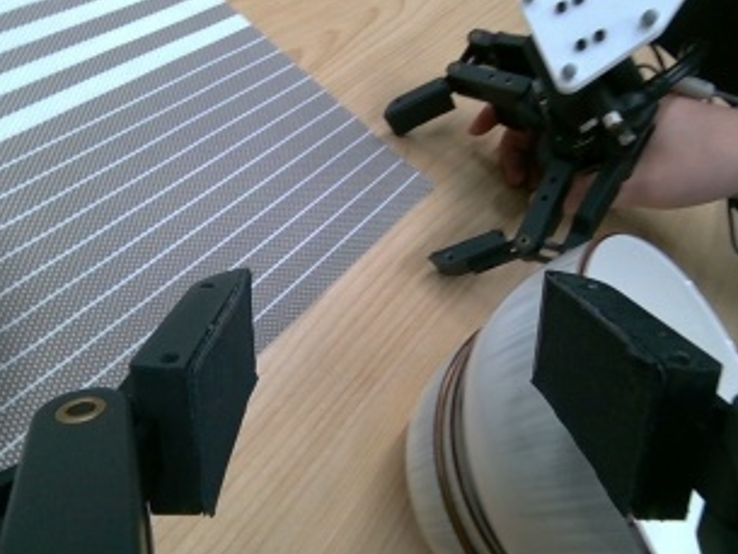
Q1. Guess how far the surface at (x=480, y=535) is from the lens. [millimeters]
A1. 151 mm

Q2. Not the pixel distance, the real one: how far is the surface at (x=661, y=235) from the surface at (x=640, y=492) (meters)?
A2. 0.34 m

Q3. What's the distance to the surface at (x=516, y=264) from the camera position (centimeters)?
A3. 31 cm

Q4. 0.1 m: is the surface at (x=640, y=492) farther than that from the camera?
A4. no

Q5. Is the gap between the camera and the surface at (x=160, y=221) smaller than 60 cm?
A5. yes

